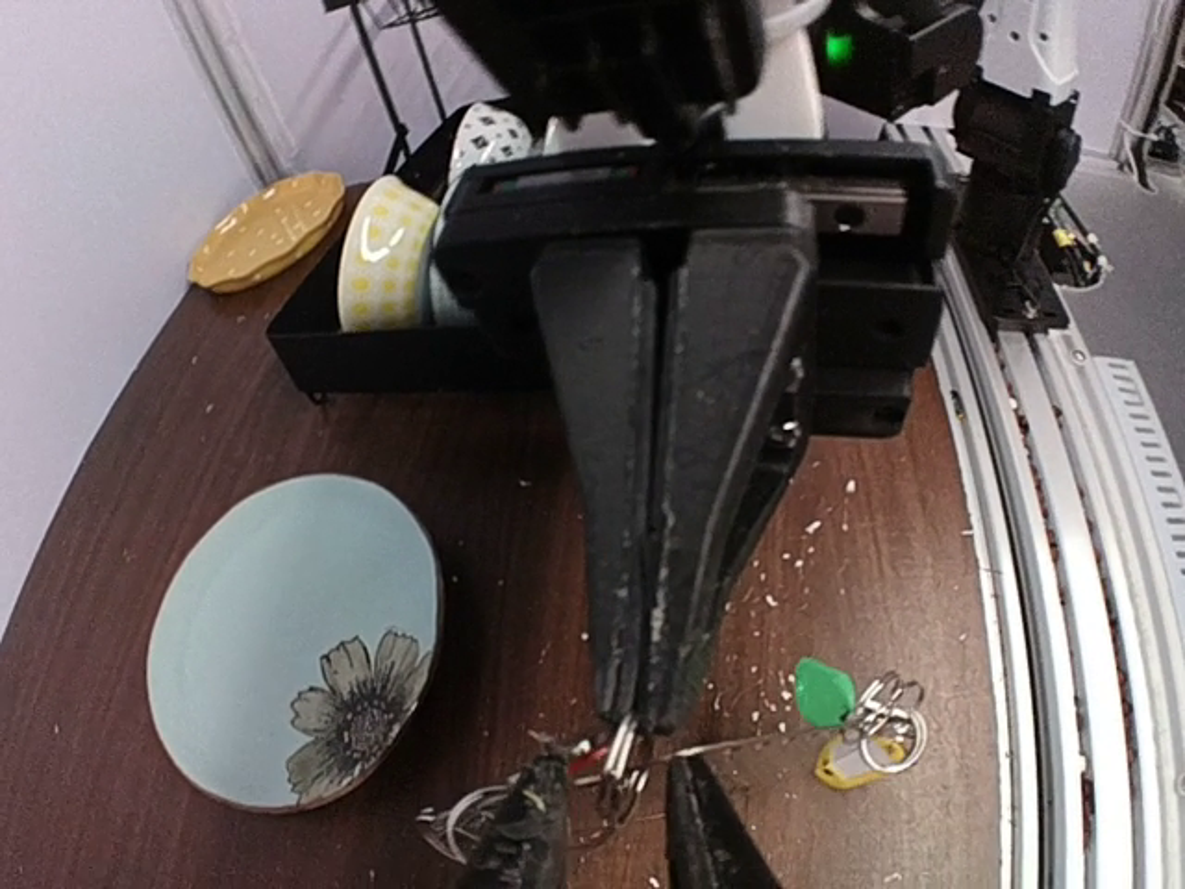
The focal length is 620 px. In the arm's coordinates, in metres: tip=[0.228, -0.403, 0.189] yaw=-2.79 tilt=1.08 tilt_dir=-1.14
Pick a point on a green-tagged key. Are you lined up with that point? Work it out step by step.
Green-tagged key: at (824, 689)
Spot straight below the gripper: (685, 830)
Offset right in the picture: about 0.065 m
Offset up in the picture: about 0.057 m
Picture right, in the arm's axes = (cos(yaw), sin(yaw)) = (cos(-2.79), sin(-2.79)) = (-0.939, -0.344)
Picture up, in the arm's axes = (-sin(yaw), cos(yaw)) = (0.344, -0.939)
Move = offset right * picture right + offset up * picture up = 0.065 * (-0.939, -0.344) + 0.057 * (0.344, -0.939) = (-0.041, -0.076) m
Target = tip + move = (0.228, -0.403) + (-0.041, -0.076) = (0.187, -0.479) m
Distance to move = sqrt((-0.041)^2 + (-0.076)^2) = 0.086 m
Lined up (within 0.02 m)? 0.086 >= 0.02, so no
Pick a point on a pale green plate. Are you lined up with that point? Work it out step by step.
Pale green plate: at (293, 634)
Spot straight below the gripper: (685, 830)
Offset right in the picture: about -0.206 m
Offset up in the picture: about 0.091 m
Picture right, in the arm's axes = (cos(yaw), sin(yaw)) = (cos(-2.79), sin(-2.79)) = (-0.939, -0.344)
Picture up, in the arm's axes = (-sin(yaw), cos(yaw)) = (0.344, -0.939)
Move = offset right * picture right + offset up * picture up = -0.206 * (-0.939, -0.344) + 0.091 * (0.344, -0.939) = (0.225, -0.015) m
Target = tip + move = (0.228, -0.403) + (0.225, -0.015) = (0.453, -0.418) m
Distance to move = sqrt(0.225^2 + (-0.015)^2) = 0.225 m
Lined up (within 0.02 m)? 0.225 >= 0.02, so no
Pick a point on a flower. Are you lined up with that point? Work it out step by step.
Flower: at (352, 717)
Spot straight below the gripper: (685, 830)
Offset right in the picture: about -0.158 m
Offset up in the picture: about 0.046 m
Picture right, in the arm's axes = (cos(yaw), sin(yaw)) = (cos(-2.79), sin(-2.79)) = (-0.939, -0.344)
Picture up, in the arm's axes = (-sin(yaw), cos(yaw)) = (0.344, -0.939)
Move = offset right * picture right + offset up * picture up = -0.158 * (-0.939, -0.344) + 0.046 * (0.344, -0.939) = (0.164, 0.011) m
Target = tip + move = (0.228, -0.403) + (0.164, 0.011) = (0.392, -0.392) m
Distance to move = sqrt(0.164^2 + 0.011^2) = 0.164 m
Lined up (within 0.02 m)? 0.164 >= 0.02, so no
